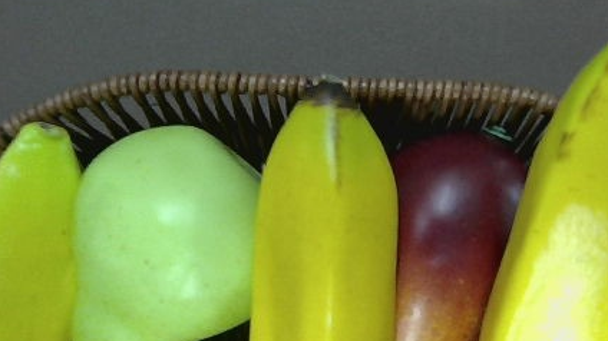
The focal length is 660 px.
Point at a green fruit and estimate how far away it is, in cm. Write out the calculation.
Position in the image: (165, 207)
Edges: (76, 250), (251, 252)
Size in pixels = sqrt((251 - 76)**2 + (252 - 250)**2) = 175 px
Real size ~ 5.4 cm
Distance = focal length * real size / size in pixels = 660 * 5.4 / 175 = 20.4 cm
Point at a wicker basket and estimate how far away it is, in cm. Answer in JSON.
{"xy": [238, 106], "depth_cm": 22.5}
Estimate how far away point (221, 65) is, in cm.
25.8
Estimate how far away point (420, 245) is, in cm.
20.4
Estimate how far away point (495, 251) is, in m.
0.206
